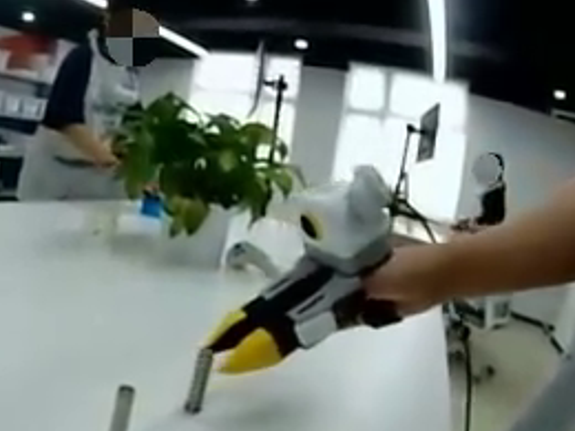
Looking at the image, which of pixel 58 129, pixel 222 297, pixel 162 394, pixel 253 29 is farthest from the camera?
pixel 253 29

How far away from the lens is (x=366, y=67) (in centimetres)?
538.2

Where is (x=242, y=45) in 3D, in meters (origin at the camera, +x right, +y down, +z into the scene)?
(-0.450, -2.122, 5.618)

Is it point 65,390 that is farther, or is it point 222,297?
point 222,297

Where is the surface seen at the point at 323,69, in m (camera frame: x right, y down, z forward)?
(0.529, -1.736, 5.516)

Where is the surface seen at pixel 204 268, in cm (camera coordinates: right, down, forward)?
(-16.0, 10.3, 89.1)

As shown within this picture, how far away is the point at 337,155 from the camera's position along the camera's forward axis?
5452mm

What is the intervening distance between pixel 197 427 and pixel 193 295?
375 mm

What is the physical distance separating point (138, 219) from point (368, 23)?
4281mm

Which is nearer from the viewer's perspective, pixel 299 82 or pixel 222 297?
pixel 222 297

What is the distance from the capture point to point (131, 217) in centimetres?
132.9

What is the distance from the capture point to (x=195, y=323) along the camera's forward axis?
0.581m

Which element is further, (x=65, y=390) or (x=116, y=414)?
(x=65, y=390)

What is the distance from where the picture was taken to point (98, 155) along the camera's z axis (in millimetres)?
1403

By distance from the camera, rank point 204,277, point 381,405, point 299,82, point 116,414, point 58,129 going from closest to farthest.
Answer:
point 116,414, point 381,405, point 204,277, point 58,129, point 299,82

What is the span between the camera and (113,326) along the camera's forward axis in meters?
0.502

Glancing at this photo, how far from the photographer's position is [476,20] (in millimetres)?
4001

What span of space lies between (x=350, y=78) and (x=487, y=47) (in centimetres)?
175.1

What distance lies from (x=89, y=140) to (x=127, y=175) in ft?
1.929

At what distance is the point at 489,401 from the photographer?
2.716 metres

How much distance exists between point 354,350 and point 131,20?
1245mm

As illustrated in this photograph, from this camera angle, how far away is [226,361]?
359mm

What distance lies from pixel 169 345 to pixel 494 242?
353 millimetres
